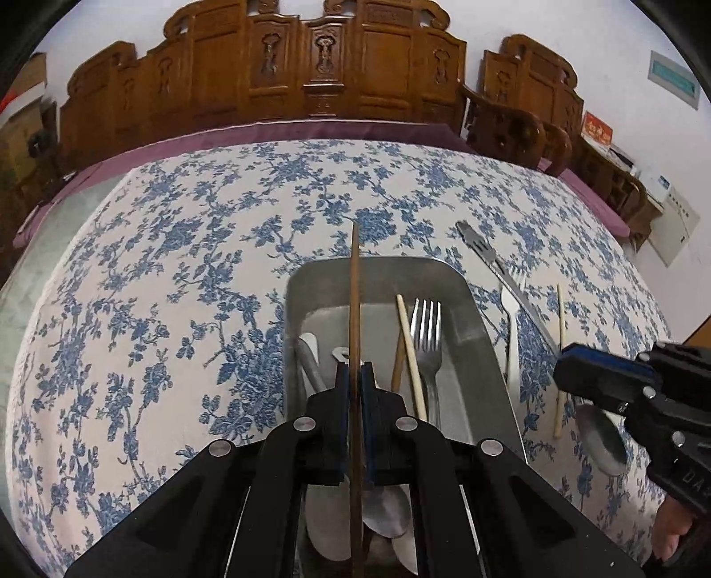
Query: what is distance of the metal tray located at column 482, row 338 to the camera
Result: 0.160 m or so.
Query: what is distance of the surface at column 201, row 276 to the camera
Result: 0.233 m or so.
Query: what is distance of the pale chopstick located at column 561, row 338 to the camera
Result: 0.222 m or so.
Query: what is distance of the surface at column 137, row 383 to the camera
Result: 0.161 m or so.
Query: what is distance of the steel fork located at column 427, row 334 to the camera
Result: 0.207 m or so.
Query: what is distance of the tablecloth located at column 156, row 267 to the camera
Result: 0.234 m or so.
